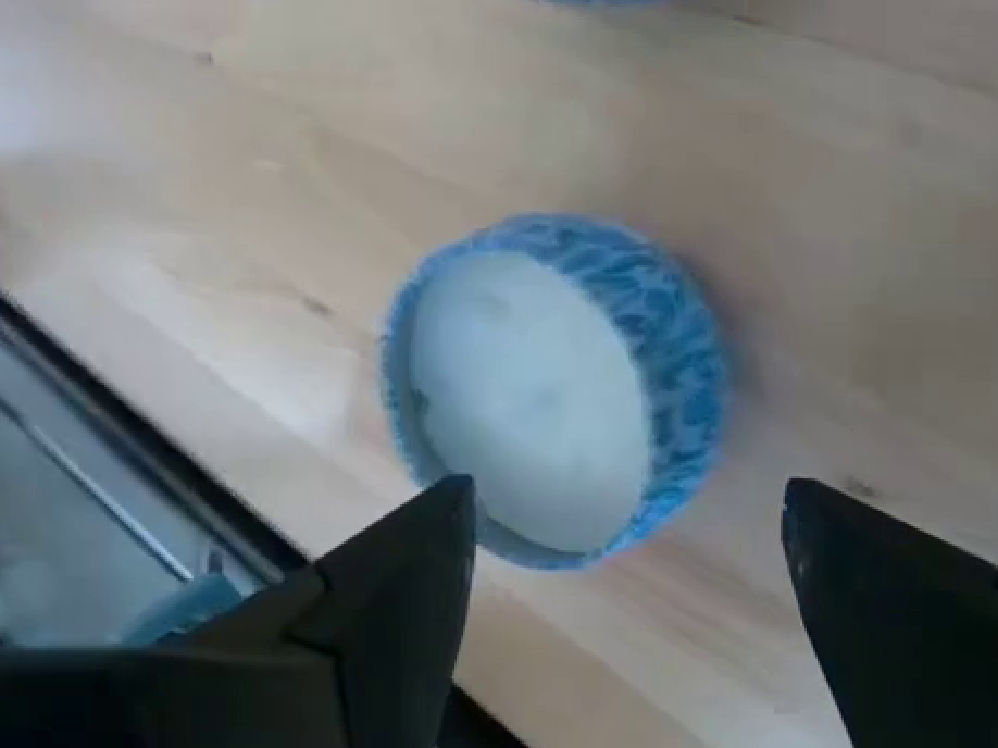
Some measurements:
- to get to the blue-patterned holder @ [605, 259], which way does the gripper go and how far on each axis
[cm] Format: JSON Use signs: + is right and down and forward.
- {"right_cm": -0.5, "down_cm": -3.5, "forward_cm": 1.7}
